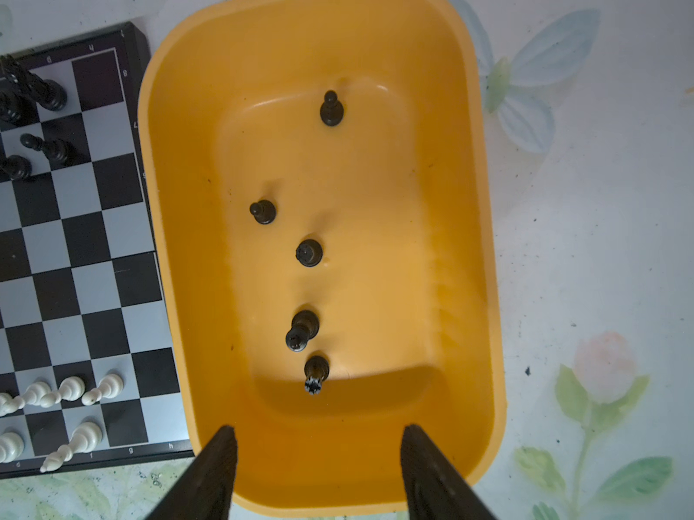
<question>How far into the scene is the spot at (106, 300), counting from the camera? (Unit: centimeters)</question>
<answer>Approximately 19.1 cm</answer>
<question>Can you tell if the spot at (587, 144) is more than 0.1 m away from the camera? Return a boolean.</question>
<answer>True</answer>
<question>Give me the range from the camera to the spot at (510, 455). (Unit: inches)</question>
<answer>Approximately 8.5 in</answer>
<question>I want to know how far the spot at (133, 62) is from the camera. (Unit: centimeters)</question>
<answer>Approximately 18.8 cm</answer>
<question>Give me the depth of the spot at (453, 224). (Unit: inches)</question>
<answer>Approximately 6.7 in</answer>
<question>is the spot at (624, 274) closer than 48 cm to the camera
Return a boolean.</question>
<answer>True</answer>
